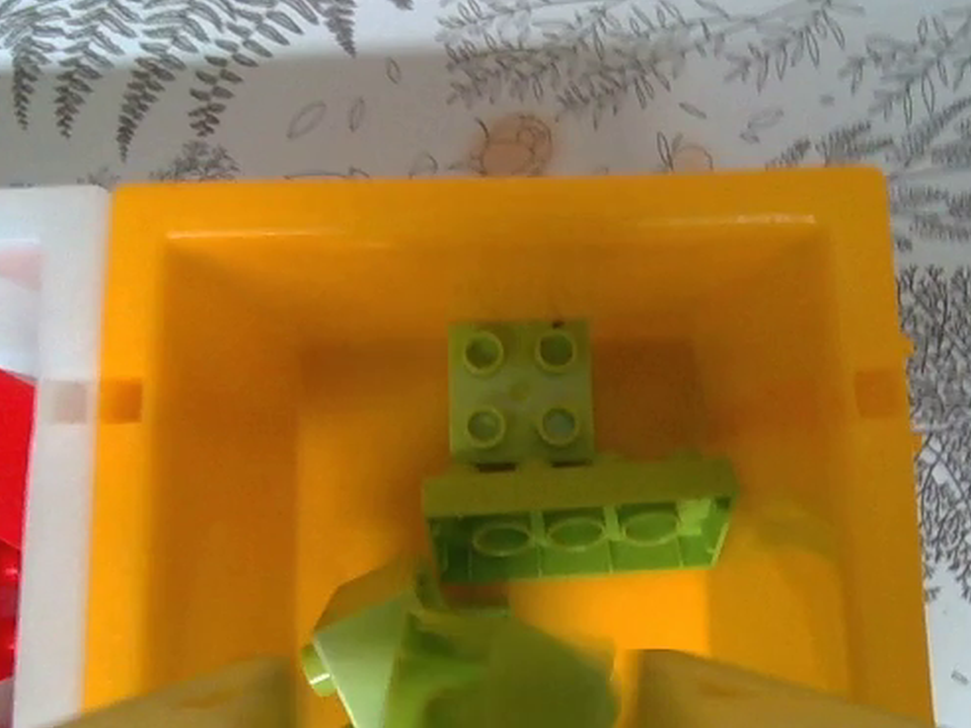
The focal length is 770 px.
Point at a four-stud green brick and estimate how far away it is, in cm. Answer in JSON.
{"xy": [522, 387], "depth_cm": 16.8}
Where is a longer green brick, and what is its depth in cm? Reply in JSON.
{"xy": [577, 525], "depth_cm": 16.4}
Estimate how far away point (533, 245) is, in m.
0.119
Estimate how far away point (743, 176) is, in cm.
11.5
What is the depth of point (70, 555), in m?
0.114
